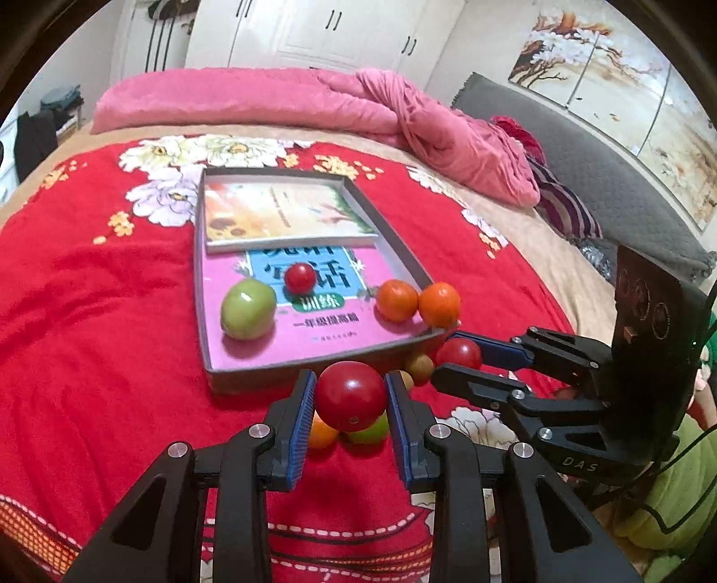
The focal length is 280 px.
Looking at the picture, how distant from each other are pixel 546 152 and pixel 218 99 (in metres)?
1.703

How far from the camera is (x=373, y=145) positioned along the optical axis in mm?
688

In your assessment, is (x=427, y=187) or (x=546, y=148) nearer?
(x=427, y=187)

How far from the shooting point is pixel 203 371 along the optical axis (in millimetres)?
176

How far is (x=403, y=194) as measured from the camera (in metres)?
0.462

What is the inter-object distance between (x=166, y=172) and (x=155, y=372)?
309 mm

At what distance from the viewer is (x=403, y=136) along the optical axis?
0.763 meters

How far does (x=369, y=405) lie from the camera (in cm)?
10.4

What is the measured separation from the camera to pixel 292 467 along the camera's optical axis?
0.218ft

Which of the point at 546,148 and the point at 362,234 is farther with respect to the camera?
the point at 546,148

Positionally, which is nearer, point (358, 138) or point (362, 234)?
point (362, 234)

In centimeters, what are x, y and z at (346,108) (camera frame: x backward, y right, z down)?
(-64.1, -2.0, -56.5)

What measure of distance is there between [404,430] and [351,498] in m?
0.123

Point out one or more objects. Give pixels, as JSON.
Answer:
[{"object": "tray", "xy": [314, 366]}]

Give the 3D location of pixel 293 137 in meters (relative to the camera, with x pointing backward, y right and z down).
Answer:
(-0.559, -0.142, -0.403)

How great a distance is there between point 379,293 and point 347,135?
65.8 centimetres

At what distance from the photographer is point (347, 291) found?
0.897 ft

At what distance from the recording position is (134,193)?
9.91 inches
